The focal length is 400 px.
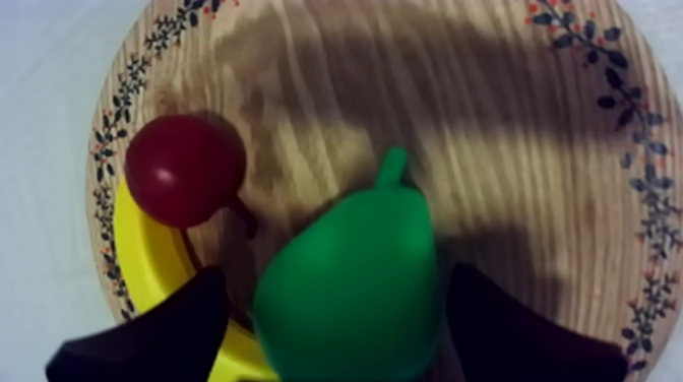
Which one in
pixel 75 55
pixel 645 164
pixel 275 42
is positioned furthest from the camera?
pixel 75 55

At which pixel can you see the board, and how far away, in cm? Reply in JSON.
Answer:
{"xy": [508, 122], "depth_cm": 14.2}

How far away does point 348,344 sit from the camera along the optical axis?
11.2 centimetres

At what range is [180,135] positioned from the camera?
0.446 ft

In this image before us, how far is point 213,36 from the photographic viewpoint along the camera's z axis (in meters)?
0.168

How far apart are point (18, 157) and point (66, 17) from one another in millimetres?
113

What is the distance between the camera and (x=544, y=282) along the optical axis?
5.70 inches

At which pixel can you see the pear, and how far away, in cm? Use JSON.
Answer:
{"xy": [357, 244], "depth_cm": 12.1}

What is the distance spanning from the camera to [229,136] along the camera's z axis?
0.520ft

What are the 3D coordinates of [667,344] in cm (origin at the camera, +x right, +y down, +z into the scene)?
(15.0, 7.3, 13.5)

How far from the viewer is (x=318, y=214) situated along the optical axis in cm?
16.8

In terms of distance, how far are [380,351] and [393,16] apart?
0.124 meters

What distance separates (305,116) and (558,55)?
0.349 feet

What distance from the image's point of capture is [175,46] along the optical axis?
17.3cm

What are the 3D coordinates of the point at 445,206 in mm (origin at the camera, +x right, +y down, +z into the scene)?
(37, 6, 154)

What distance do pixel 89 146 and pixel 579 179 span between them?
24.8 cm

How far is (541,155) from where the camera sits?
0.139 metres

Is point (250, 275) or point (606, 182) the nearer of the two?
point (606, 182)

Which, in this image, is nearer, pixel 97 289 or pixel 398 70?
pixel 398 70
